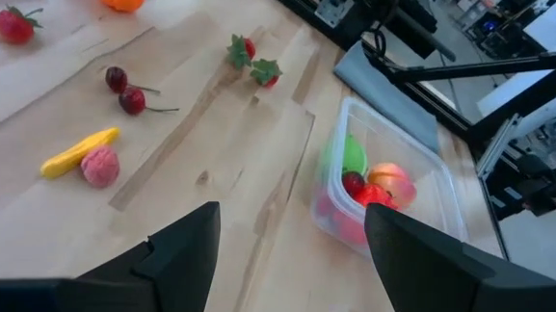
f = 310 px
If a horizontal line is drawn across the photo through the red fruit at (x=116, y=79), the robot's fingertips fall below it.
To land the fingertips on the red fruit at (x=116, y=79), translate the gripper 14.4 cm to the left, 3.0 cm up and 18.8 cm forward.
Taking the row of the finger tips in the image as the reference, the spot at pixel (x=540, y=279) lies below it.
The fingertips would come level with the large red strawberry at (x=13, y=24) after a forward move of 18.0 cm.
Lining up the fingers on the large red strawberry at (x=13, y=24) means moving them 21.8 cm to the left and 7.5 cm up.
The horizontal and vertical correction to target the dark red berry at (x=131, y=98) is 12.8 cm to the left and 1.4 cm up.
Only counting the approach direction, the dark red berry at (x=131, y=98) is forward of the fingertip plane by 17.6 cm.
